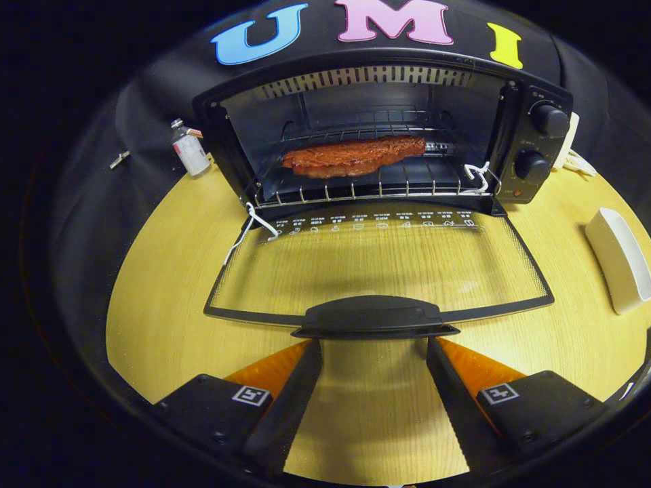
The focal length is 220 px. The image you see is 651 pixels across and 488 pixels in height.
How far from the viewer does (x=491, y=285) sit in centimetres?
14.1

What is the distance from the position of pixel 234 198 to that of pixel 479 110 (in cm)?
35.5

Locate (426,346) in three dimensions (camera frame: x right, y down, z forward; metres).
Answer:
(0.068, 0.084, 0.128)

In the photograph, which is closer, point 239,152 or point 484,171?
point 484,171

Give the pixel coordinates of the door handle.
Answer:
[373, 316]

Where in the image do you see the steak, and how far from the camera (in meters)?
[354, 155], 0.164 meters

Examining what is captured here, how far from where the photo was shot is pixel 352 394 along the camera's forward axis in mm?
119

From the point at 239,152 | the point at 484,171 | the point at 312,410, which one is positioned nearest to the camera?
the point at 312,410

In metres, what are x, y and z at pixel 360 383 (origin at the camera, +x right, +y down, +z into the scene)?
(0.018, 0.110, 0.123)

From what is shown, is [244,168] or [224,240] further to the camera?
[224,240]

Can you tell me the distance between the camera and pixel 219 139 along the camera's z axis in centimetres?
16.1

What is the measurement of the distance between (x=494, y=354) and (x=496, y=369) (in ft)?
0.177

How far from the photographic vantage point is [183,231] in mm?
318

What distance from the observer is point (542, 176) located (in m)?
0.120

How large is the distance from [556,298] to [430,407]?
6.06 inches

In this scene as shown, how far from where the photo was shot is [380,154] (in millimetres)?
161

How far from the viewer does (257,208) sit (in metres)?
0.229

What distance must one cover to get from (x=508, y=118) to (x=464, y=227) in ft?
0.434

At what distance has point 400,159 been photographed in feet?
0.542
